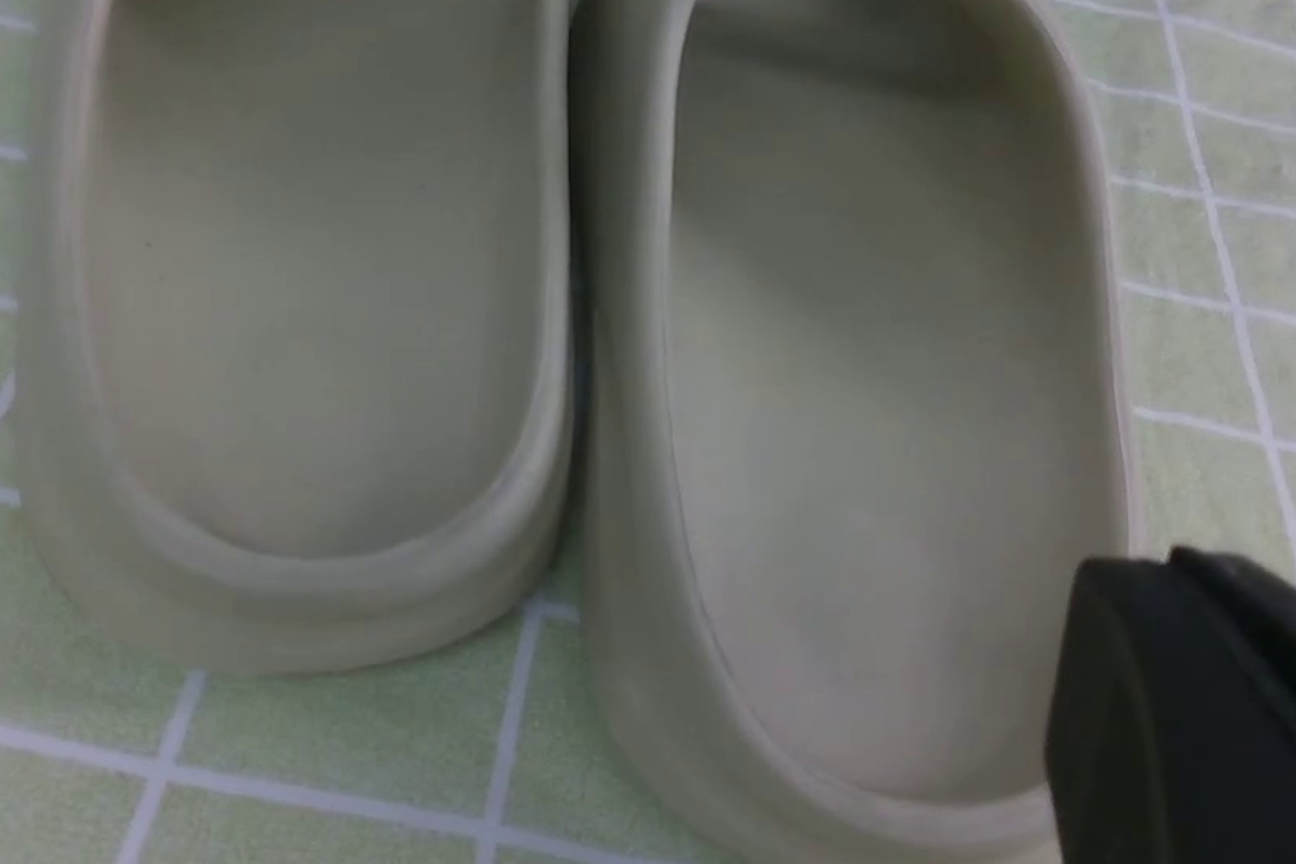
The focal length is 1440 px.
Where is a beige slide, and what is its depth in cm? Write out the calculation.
Location: (293, 283)
Edges: (30, 195), (566, 200)
Size in pixels = √((566 - 30)² + (200 - 195)²) = 536 px
Real size ≈ 8.8 cm
Distance = focal length × real size / size in pixels = 1440 × 8.8 / 536 = 23.6 cm
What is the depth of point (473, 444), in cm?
22.6
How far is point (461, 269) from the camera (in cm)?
25.7
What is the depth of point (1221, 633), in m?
0.10
